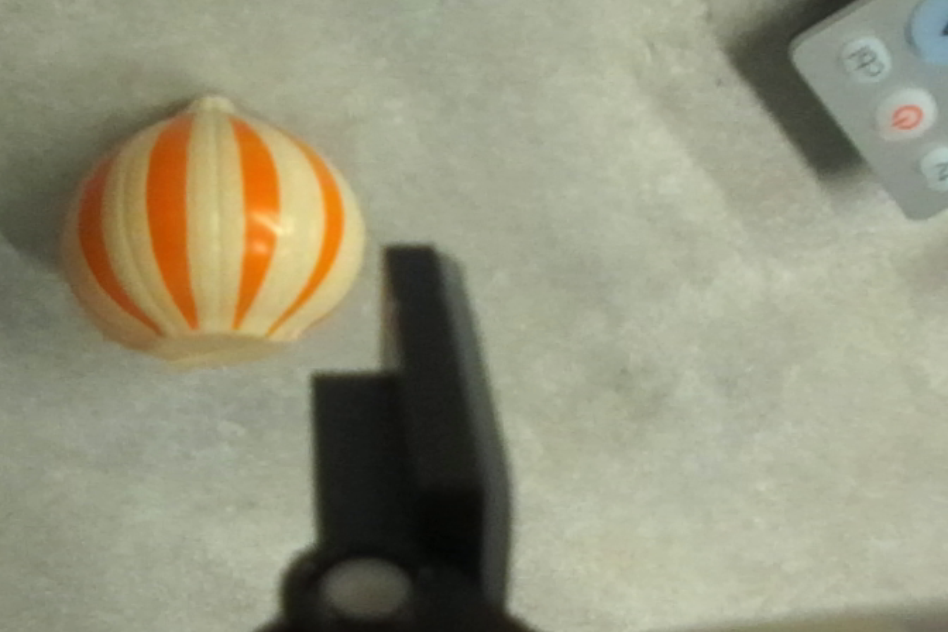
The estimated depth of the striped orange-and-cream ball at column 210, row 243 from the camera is 26cm.
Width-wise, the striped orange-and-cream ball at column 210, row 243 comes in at 5cm.
